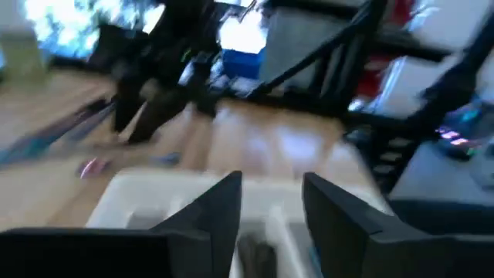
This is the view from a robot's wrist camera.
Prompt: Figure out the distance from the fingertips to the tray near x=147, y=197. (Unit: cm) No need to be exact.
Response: 22cm.

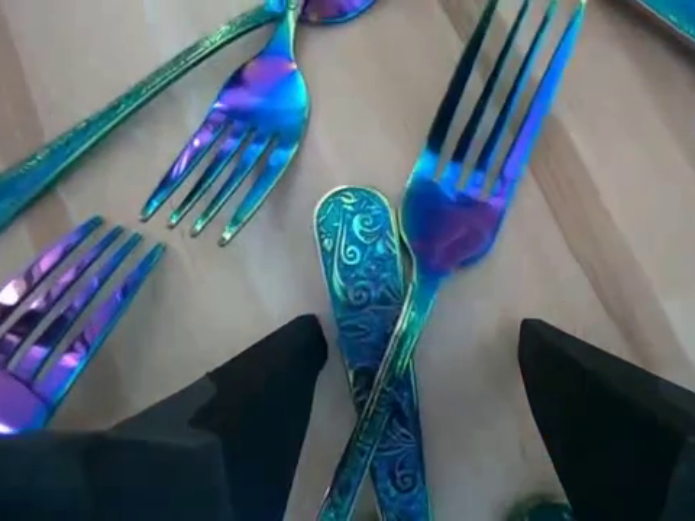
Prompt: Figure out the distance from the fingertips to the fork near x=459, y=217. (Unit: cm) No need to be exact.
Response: 3cm.

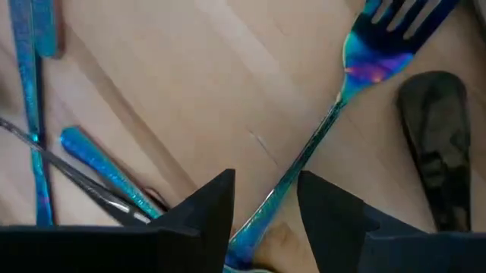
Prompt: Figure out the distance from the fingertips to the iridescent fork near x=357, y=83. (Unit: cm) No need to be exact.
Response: 5cm.

